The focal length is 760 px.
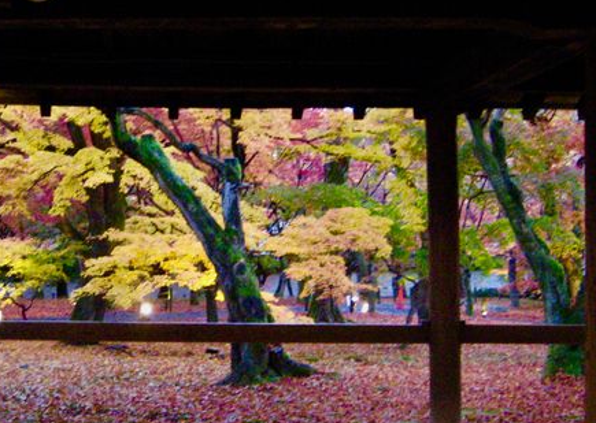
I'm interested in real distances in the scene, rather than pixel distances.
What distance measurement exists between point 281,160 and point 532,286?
981 cm

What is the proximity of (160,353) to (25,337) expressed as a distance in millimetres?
9190

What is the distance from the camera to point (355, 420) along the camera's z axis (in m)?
10.1

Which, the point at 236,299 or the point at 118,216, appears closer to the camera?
the point at 236,299

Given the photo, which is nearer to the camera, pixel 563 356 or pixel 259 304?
pixel 259 304

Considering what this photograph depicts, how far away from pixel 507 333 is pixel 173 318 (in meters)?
16.4

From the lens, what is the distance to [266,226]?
1297 cm

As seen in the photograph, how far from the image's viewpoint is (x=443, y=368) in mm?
7021

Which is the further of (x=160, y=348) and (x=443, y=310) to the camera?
(x=160, y=348)

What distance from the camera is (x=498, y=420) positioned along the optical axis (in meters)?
10.3

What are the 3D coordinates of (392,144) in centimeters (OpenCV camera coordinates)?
(141, -101, 1183)

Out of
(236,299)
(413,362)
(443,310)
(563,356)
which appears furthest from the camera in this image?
(413,362)

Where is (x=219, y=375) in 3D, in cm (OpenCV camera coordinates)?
(-134, 283, 1285)

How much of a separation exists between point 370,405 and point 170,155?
5112 millimetres

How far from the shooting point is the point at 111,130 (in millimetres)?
10987

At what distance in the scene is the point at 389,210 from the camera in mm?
12470

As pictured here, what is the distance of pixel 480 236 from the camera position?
539 inches

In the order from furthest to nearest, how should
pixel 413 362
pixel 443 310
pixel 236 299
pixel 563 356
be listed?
pixel 413 362
pixel 563 356
pixel 236 299
pixel 443 310

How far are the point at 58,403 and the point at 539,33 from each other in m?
8.63

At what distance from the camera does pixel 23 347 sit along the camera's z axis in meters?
16.2

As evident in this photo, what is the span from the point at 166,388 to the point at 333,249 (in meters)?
3.46

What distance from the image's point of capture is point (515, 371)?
47.3 feet

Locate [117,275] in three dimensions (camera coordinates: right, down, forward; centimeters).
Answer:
(-272, 97, 1113)
